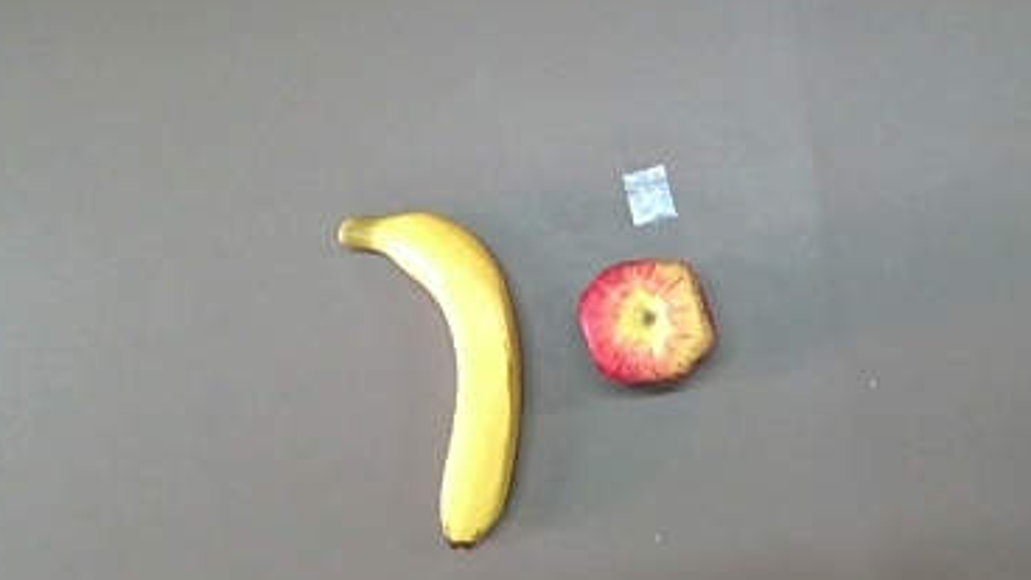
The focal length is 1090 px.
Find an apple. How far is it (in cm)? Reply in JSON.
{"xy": [642, 309], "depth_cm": 54.3}
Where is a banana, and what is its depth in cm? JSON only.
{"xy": [444, 259], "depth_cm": 57.6}
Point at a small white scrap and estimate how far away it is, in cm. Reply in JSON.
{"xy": [648, 189], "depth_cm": 59.8}
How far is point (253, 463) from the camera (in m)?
0.617
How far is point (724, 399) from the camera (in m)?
0.602
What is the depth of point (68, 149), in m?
0.612
